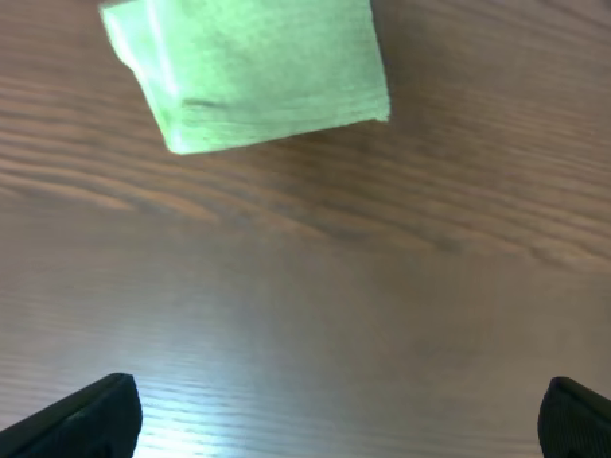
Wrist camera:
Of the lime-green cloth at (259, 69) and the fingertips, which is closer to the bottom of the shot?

the fingertips

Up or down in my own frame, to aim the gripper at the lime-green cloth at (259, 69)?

up

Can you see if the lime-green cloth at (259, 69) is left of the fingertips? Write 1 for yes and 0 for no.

1

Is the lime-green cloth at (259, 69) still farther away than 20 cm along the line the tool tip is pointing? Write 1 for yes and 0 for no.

1

